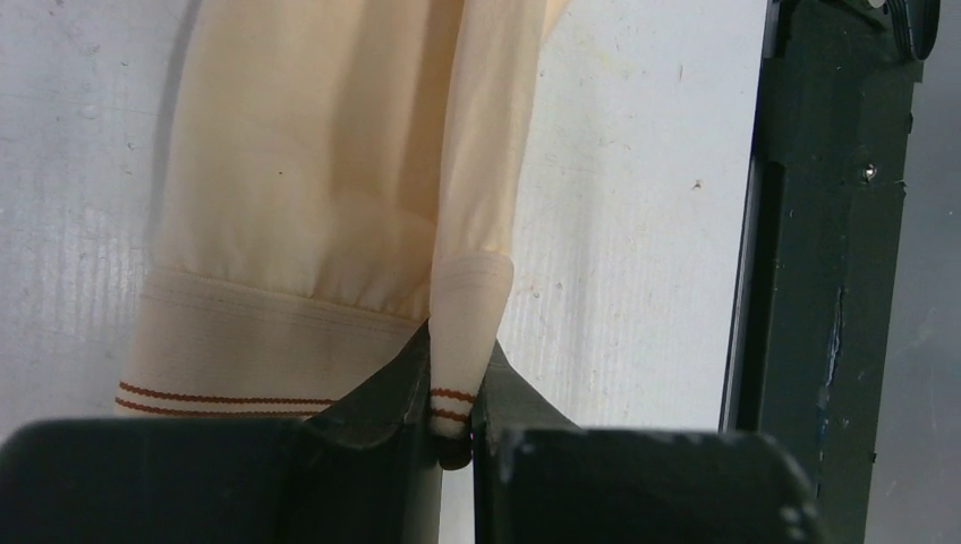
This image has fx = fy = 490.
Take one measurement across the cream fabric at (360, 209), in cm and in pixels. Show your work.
Physical size ≈ 8.9 cm
Edge pixels: (167, 173), (510, 238)
Apparent size = √((510 − 167)² + (238 − 173)²) = 349 px
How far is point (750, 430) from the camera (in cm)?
26.5
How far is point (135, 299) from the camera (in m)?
0.12
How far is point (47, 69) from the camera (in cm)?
11.4
